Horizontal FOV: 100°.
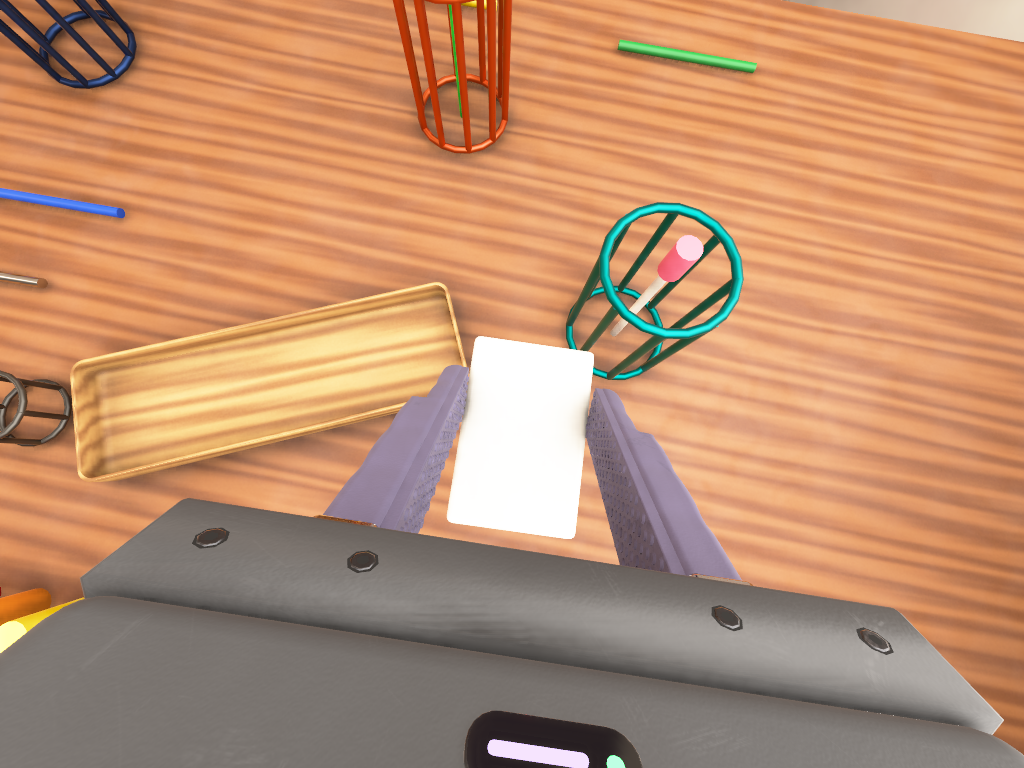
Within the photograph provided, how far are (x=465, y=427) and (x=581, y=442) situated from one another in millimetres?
55

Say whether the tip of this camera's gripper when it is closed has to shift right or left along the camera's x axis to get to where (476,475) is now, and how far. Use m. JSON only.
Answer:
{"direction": "left", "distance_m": 0.024}

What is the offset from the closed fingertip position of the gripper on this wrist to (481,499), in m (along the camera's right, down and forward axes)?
(-0.022, 0.045, -0.009)

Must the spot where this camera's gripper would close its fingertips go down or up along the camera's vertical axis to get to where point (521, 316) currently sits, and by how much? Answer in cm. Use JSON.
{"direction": "up", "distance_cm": 6.4}

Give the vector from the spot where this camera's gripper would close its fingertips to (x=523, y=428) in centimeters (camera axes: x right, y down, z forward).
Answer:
(-0.2, 1.3, -0.3)

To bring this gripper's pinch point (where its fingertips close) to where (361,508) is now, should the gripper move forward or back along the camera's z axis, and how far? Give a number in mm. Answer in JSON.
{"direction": "back", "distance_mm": 112}

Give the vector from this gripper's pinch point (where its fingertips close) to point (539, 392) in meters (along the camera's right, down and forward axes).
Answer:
(0.005, -0.004, 0.001)

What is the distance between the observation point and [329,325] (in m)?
0.349

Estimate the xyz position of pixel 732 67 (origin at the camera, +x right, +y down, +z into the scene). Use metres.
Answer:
(0.207, -0.298, 0.408)

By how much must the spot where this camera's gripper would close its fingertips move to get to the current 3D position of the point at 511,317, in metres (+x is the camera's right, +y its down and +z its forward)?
(-0.008, -0.063, 0.152)

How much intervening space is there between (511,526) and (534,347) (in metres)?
0.085

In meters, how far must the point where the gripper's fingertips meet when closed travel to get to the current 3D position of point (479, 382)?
0.025

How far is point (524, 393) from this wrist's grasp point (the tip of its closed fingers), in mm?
4

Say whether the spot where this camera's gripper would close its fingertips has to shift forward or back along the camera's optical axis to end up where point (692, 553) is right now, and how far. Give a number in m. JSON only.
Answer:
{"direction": "back", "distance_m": 0.109}

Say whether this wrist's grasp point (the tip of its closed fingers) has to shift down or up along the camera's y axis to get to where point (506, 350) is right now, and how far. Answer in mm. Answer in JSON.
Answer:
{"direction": "up", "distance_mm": 24}

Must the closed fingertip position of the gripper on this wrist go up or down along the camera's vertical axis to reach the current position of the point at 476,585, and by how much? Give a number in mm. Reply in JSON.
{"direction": "down", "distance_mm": 23}

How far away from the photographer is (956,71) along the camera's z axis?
16.60 inches

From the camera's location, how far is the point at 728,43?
0.418 meters

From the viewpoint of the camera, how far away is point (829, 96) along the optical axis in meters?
0.411

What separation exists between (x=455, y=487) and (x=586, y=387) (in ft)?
0.256
